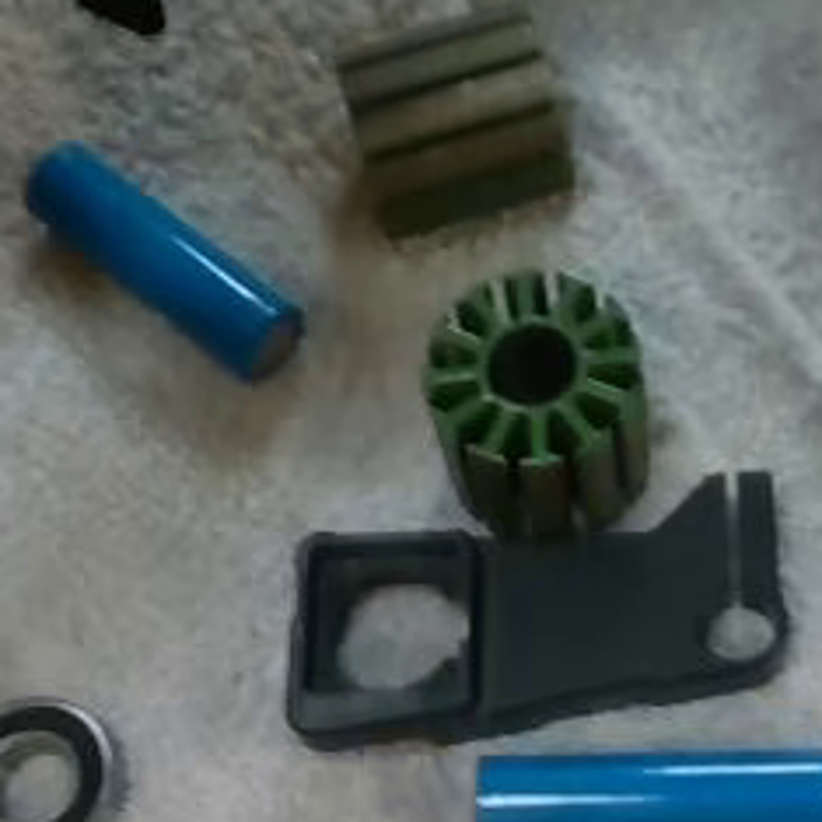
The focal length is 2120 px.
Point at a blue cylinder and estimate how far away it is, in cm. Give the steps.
Pixel: (148, 250)
Edge pixels: (137, 292), (191, 224)
Size in the image = sqrt((191 - 137)^2 + (292 - 224)^2) = 87 px
Real size ≈ 1.7 cm
Depth = focal length * real size / size in the image = 2120 * 1.7 / 87 = 41.4 cm
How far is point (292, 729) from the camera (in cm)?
38.6
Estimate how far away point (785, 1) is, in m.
0.455
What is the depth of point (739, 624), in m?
0.388
